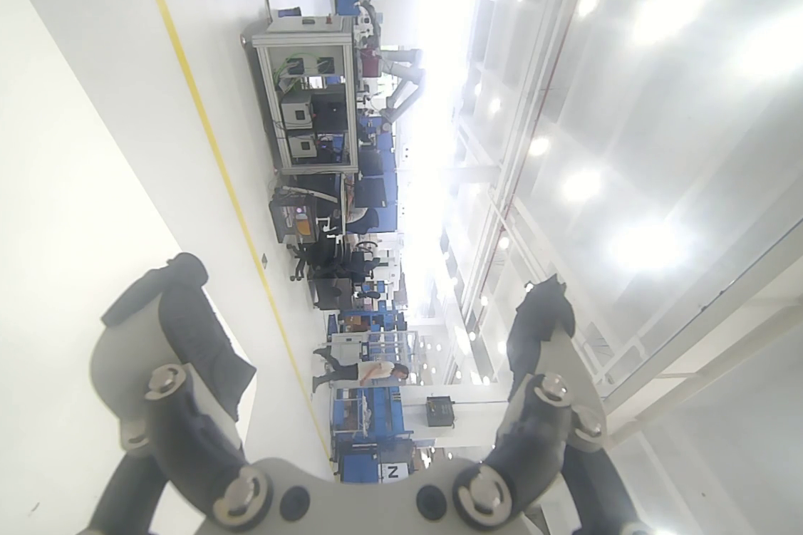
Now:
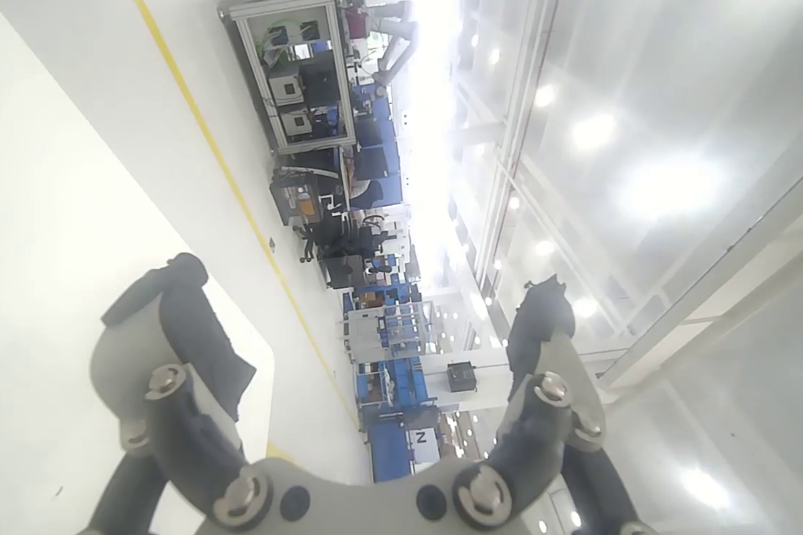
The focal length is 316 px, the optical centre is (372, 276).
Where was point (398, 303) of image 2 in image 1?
[383, 330]
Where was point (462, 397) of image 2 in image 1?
[439, 432]
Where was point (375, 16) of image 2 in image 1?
[388, 60]
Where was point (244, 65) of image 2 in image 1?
[259, 89]
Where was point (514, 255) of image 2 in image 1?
[500, 292]
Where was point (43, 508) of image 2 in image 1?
[12, 524]
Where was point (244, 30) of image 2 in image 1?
[263, 58]
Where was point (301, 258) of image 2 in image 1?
[292, 276]
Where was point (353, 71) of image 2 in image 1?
[361, 104]
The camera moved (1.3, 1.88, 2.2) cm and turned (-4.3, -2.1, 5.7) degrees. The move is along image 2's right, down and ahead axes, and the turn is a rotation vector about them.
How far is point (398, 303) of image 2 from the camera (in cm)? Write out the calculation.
Match in image 1: (383, 330)
Lens distortion: small
With the camera's turn undone = (383, 330) rotated by (4.3, 2.1, -5.7) degrees = (399, 304)
Disparity in x = 399 - 398 = 1 px, too small to triangulate
Depth ≈ 655.3 cm
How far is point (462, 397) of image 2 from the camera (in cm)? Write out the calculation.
Match in image 1: (439, 432)
Lens distortion: small
With the camera's turn undone = (439, 432) rotated by (4.3, 2.1, -5.7) degrees = (463, 397)
Disparity in x = 463 - 462 = 1 px, too small to triangulate
Depth ≈ 683.9 cm
